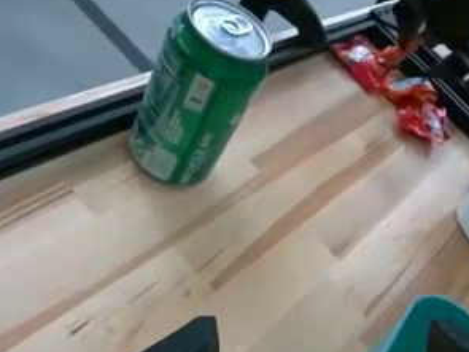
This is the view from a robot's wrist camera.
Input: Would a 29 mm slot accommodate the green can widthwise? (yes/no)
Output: no
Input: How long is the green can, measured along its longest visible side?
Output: around 126 mm
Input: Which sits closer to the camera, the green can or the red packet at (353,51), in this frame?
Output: The green can is closest.
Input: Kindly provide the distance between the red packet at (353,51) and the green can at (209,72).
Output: Best guess: 356 mm.
